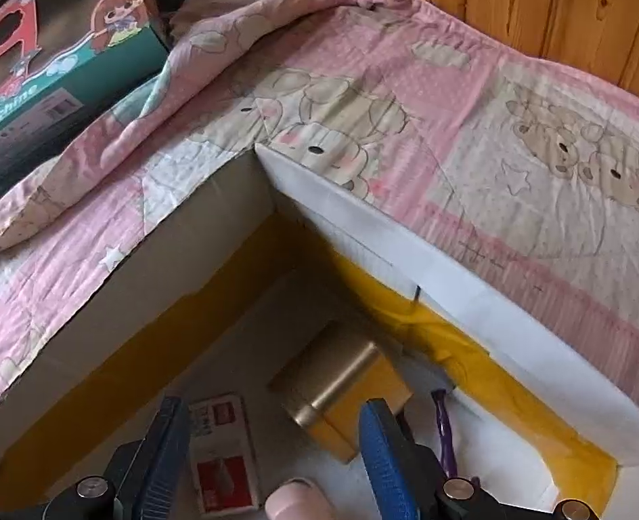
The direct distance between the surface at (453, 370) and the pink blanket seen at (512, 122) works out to 24 centimeters.
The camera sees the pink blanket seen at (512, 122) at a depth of 33 centimeters.
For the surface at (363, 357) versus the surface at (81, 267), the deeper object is the surface at (81, 267).
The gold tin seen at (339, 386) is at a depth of 19 centimeters.
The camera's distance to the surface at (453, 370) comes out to 20 centimeters.
